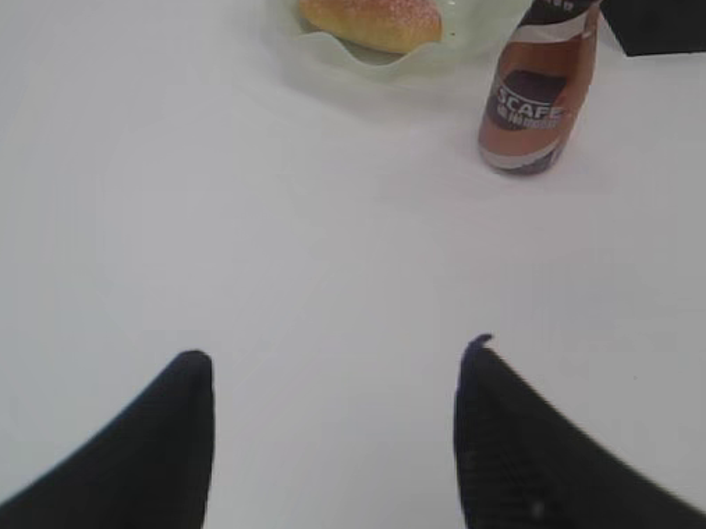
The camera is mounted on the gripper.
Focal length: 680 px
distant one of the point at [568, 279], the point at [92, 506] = point at [568, 279]
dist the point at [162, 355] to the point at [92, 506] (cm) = 30.9
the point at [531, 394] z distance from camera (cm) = 10.4
